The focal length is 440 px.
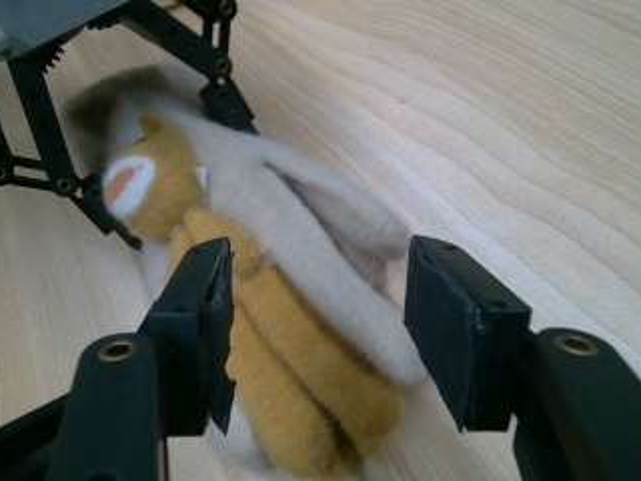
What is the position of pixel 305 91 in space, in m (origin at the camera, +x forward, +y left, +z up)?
(0.234, 0.008, 0.080)

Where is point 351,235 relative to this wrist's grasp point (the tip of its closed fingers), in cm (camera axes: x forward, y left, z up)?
(5.4, -1.2, 0.8)

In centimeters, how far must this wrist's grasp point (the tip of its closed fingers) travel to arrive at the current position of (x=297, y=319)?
4.5

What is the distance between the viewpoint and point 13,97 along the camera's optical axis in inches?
11.27

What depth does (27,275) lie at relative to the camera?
20.9 centimetres

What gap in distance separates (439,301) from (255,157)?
4.03 inches

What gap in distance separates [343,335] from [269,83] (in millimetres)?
158

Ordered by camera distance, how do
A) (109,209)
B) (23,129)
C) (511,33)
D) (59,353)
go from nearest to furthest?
1. (109,209)
2. (59,353)
3. (511,33)
4. (23,129)

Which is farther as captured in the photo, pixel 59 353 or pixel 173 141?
pixel 59 353

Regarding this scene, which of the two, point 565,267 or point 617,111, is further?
point 617,111

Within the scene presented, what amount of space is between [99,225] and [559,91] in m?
0.211

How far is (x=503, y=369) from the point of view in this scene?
2.94 inches

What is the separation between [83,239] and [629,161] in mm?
248

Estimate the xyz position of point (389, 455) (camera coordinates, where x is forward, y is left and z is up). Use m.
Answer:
(0.145, -0.022, -0.071)

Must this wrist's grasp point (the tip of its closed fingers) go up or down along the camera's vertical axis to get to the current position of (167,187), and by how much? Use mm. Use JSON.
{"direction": "up", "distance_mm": 26}

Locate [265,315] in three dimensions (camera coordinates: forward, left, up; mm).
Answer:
(153, 20, -27)

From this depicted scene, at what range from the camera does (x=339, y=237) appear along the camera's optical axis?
16.8cm

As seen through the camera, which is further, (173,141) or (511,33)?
(511,33)

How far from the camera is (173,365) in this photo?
0.069 metres

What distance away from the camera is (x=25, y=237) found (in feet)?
0.727

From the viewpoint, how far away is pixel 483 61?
222mm

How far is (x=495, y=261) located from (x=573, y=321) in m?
0.032

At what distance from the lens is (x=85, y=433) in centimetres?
4.9

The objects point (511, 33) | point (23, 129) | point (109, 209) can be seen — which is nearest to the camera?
point (109, 209)

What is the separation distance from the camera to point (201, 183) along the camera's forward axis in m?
0.160

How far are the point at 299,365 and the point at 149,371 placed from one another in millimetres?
93

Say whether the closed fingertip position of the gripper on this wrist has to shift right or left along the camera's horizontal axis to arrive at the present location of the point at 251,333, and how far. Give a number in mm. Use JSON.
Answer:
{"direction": "left", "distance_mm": 24}
